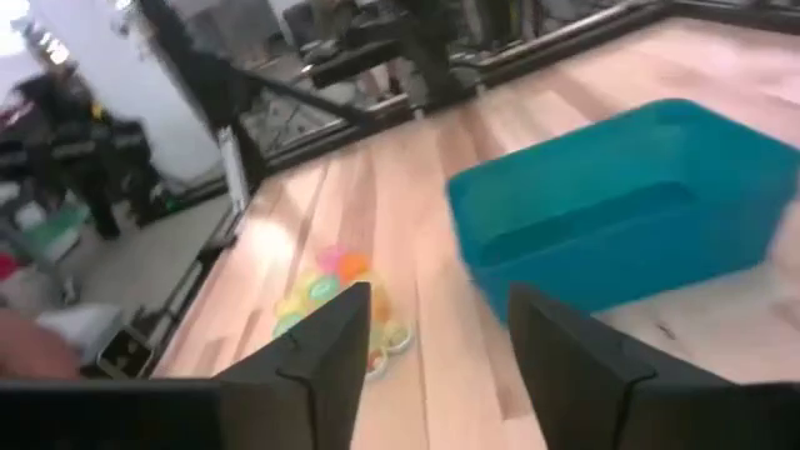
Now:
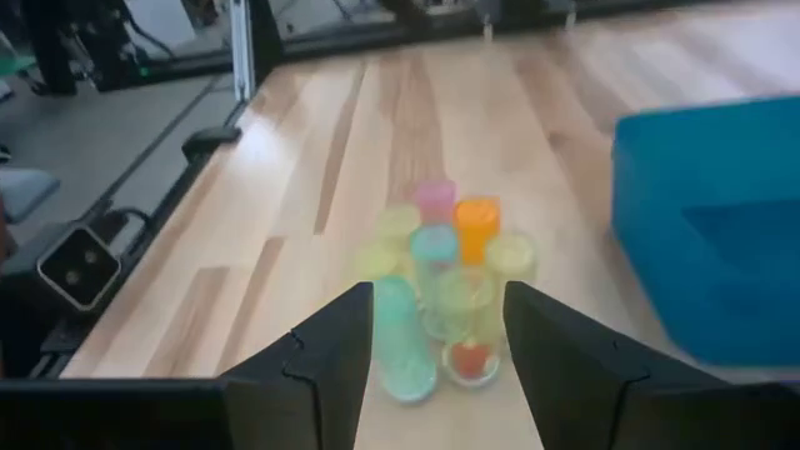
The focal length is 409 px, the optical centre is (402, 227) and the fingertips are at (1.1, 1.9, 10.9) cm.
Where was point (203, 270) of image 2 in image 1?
[208, 343]
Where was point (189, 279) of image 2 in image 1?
[199, 350]
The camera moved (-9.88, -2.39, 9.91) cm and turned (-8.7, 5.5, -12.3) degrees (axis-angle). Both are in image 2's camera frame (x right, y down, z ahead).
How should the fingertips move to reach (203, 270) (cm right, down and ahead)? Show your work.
Match in image 1: (208, 343)
Lens distortion: small
Corrected for the turn = (208, 343) rotated by (8.7, -5.5, 12.3) degrees = (148, 234)
Parallax in x = 148 - 203 = -55 px
Pixels from centre = 148 - 402 = -254 px
Depth = (focal length * move right - pixels from centre * move ahead) / parallax = (409 * (-9.88) - (-254) * 9.91) / (-55) = (-4040.92 - (-2517.14)) / (-55) = -1523.78 / (-55) = 27.7 cm
Right of the camera ≈ -13.6 cm
Down from the camera ≈ 2.9 cm
Offset = (right, down, depth) - fingertips = (-13.6, 2.9, 27.7) - (1.1, 1.9, 10.9) = (-14.7, 1.0, 16.8) cm
Between the fingers? no
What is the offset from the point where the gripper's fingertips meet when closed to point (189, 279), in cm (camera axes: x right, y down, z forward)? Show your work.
Match in image 1: (199, 350)
Lens distortion: small
Corrected for the turn = (199, 350) rotated by (8.7, -5.5, 12.3) degrees = (138, 239)
Parallax in x = 138 - 189 = -51 px
Pixels from centre = 138 - 402 = -264 px
Depth = (focal length * move right - pixels from centre * move ahead) / parallax = (409 * (-9.88) - (-264) * 9.91) / (-51) = (-4040.92 - (-2616.24)) / (-51) = -1424.68 / (-51) = 27.9 cm
Right of the camera = (x - centre x) * depth / focal length = (189 - 402) * 27.9 / 409 = -14.5 cm
Down from the camera = (y - centre y) * depth / focal length = (279 - 227) * 27.9 / 409 = 3.5 cm
Offset = (right, down, depth) - fingertips = (-14.5, 3.5, 27.9) - (1.1, 1.9, 10.9) = (-15.6, 1.6, 17.0) cm
Between the fingers? no
